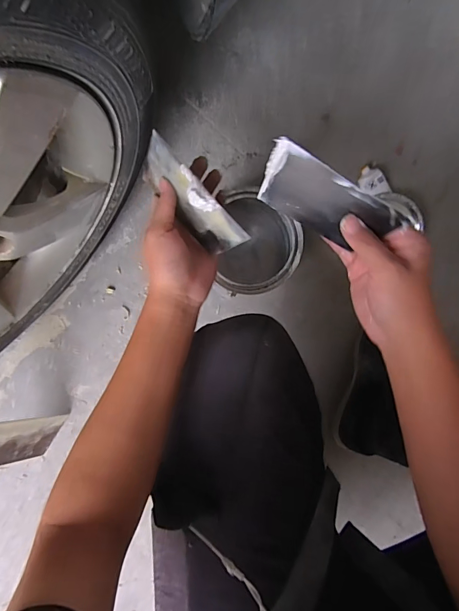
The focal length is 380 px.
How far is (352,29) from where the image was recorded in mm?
691

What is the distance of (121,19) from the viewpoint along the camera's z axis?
0.955ft

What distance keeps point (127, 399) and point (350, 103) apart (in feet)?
2.149

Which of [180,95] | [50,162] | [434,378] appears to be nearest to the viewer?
[434,378]

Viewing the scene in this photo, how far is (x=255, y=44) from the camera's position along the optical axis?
2.209 feet

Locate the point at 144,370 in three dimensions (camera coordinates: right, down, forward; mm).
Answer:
(-83, 63, 371)

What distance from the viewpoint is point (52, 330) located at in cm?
67.5

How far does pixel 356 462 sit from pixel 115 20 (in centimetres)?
74.0

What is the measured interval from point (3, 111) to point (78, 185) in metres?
0.208

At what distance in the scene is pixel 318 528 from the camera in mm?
390

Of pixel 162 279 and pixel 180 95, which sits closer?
pixel 162 279

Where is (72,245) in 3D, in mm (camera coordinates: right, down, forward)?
(-236, -90, 572)

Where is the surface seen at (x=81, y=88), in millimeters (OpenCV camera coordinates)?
(-124, -182, 320)

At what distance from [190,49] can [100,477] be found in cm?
67.2

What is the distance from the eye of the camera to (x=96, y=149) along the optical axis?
438 millimetres

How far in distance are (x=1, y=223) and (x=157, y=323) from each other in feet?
0.641

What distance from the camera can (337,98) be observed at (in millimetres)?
696

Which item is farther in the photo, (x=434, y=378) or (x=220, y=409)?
(x=220, y=409)

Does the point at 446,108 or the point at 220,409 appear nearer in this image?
the point at 220,409

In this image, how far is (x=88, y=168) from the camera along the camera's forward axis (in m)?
0.471

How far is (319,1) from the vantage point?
2.224ft

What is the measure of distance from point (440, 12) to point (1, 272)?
2.858 feet

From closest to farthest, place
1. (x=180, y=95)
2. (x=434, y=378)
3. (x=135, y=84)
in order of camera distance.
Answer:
(x=434, y=378)
(x=135, y=84)
(x=180, y=95)
